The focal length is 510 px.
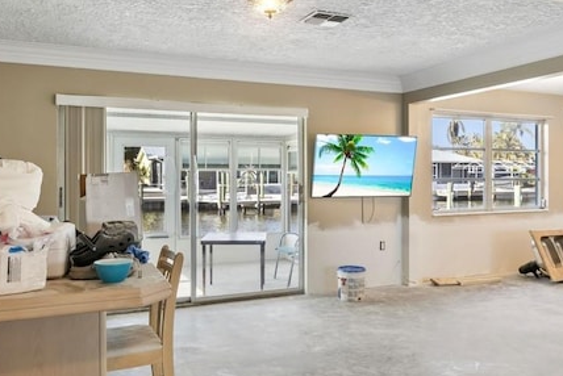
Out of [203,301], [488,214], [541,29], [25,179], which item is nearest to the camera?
[25,179]

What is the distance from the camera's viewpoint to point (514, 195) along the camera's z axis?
6.76 meters

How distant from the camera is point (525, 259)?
661 cm

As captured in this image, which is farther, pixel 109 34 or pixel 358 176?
pixel 358 176

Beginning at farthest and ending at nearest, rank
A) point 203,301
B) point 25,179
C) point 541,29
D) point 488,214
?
point 488,214, point 203,301, point 541,29, point 25,179

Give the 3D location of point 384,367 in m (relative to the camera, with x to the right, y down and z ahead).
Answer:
(0.71, 1.23, 3.45)

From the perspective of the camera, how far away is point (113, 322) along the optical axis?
15.7ft

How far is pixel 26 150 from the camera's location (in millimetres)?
4640

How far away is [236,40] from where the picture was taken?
434 cm

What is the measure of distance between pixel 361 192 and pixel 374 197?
29 cm

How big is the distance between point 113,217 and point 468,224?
4870mm

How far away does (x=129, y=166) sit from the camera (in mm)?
5149

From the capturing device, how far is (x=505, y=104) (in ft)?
21.3

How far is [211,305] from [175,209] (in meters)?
1.06

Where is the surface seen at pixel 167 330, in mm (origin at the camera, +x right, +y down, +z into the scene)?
(-610, 770, 2792)

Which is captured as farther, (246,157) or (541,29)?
(246,157)

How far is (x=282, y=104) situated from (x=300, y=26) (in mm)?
1601

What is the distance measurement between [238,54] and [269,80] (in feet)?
2.02

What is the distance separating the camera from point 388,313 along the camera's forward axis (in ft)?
15.7

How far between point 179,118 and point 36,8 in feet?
6.11

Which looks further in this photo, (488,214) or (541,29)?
(488,214)

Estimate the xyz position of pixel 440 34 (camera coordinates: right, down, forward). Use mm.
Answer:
(1315, -1271, 4090)

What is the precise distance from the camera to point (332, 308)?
5041 mm
